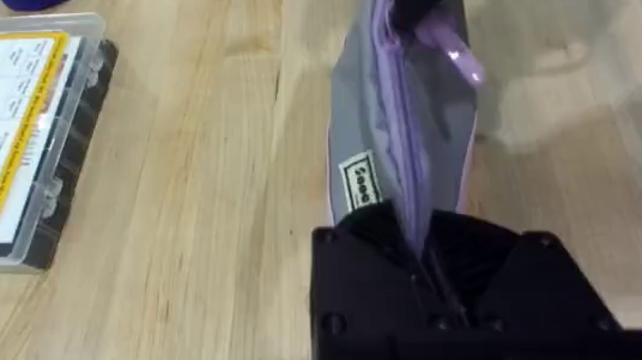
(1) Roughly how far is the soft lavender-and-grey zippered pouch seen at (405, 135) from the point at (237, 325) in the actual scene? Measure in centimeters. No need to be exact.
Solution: 16 cm.
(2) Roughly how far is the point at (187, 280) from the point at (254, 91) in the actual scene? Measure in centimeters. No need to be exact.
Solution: 15 cm.
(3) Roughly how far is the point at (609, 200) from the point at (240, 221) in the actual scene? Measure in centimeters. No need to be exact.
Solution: 23 cm.
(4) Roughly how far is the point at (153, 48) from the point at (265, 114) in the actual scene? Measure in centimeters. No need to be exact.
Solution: 12 cm.
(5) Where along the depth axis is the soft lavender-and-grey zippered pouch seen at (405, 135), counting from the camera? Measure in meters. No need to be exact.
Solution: 0.16 m.
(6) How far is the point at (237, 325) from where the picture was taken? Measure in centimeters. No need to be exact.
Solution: 26 cm.
